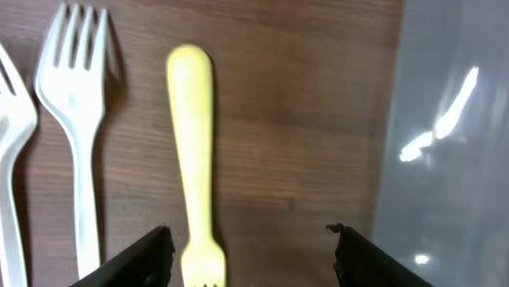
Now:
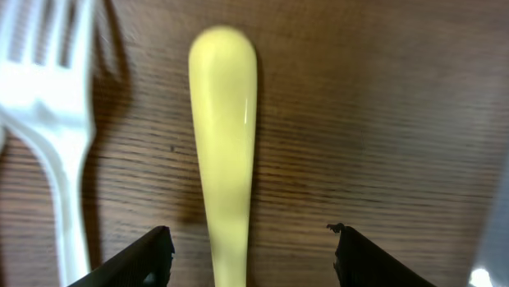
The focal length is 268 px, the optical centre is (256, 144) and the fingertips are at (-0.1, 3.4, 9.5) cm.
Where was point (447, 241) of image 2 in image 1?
[356, 192]
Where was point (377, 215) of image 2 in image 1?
[306, 175]
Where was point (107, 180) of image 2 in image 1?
[110, 151]
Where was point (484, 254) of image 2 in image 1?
[383, 200]
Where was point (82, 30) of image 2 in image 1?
[98, 46]
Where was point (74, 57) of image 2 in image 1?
[94, 65]
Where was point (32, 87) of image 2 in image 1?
[66, 84]
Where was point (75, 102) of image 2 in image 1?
[93, 95]
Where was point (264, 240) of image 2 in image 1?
[225, 193]
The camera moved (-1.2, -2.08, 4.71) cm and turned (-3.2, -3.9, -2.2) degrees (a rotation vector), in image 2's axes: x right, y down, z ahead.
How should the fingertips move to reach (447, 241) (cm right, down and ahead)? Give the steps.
Same point in image 1: (356, 192)
Lens distortion: small
Without the rotation = (356, 192) rotated by (3.2, 3.9, 2.2) degrees = (375, 182)
Shift in x = 375 - 447 = -72 px
Pixels from centre = 375 - 256 = 119 px
Depth = (focal length * move right - pixels from centre * move ahead) / shift = (268 * (-1.2) - 119 * 4.71) / (-72) = (-321.6 - 560.49) / (-72) = -882.09 / (-72) = 12.3 cm
Right of the camera = (x - centre x) * depth / focal length = (447 - 256) * 12.3 / 268 = 8.8 cm
Down from the camera = (y - centre y) * depth / focal length = (241 - 144) * 12.3 / 268 = 4.5 cm
From the fingertips = (right, down, depth) - fingertips = (8.8, 4.5, 12.3) - (-0.1, 3.4, 9.5) = (8.9, 1.1, 2.8) cm
Would closing now pinch that exact spot? no
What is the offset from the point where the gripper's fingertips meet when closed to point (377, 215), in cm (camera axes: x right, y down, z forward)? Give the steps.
Same point in image 1: (306, 175)
Lens distortion: small
Without the rotation = (306, 175) rotated by (3.2, 3.9, 2.2) degrees = (324, 163)
Shift in x = 324 - 377 = -53 px
Pixels from centre = 324 - 256 = 68 px
Depth = (focal length * move right - pixels from centre * move ahead) / shift = (268 * (-1.2) - 68 * 4.71) / (-53) = (-321.6 - 320.28) / (-53) = -641.88 / (-53) = 12.1 cm
Right of the camera = (x - centre x) * depth / focal length = (377 - 256) * 12.1 / 268 = 5.5 cm
Down from the camera = (y - centre y) * depth / focal length = (215 - 144) * 12.1 / 268 = 3.2 cm
From the fingertips = (right, down, depth) - fingertips = (5.5, 3.2, 12.1) - (-0.1, 3.4, 9.5) = (5.6, -0.2, 2.6) cm
Would closing now pinch that exact spot? no
